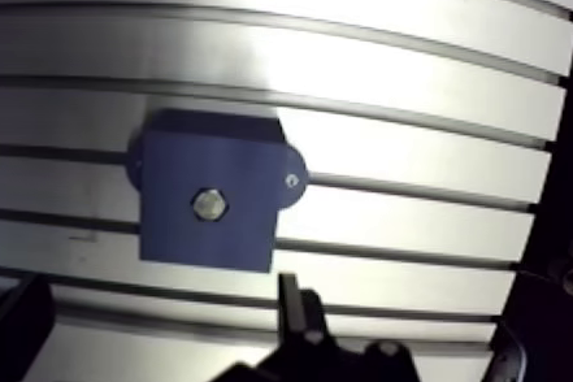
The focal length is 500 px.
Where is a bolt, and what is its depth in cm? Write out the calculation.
Location: (208, 202)
Edges: (201, 189), (216, 220)
Apparent span = √((216 − 201)² + (220 − 189)²) = 34 px
Real span ≈ 1.7 cm
Distance = focal length × real span / apparent span = 500 × 1.7 / 34 = 25.0 cm
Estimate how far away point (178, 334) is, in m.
0.37
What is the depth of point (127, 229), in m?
0.35
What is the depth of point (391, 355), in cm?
11.5
